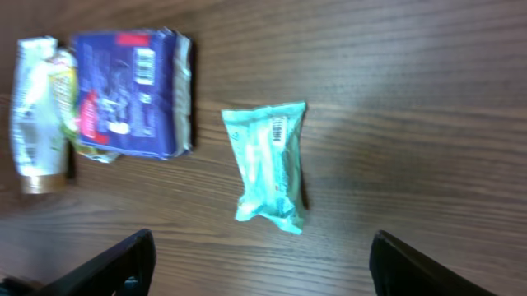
Operator: If this photo were cut into a left photo and a right photo, which one, right or left, would the purple packet seen at (134, 65) mostly be missing from?
Robot: right
Operator: Which side should I shove the purple packet seen at (134, 65) from, left or right, so it slides out of the frame across the more distant side edge?
Robot: left
